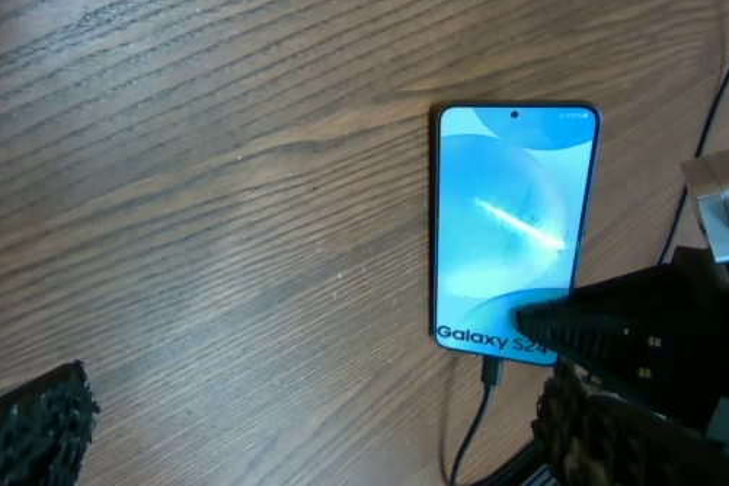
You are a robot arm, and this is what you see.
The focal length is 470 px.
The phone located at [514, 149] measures 0.08 m across.
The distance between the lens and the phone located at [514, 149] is 0.24 m.
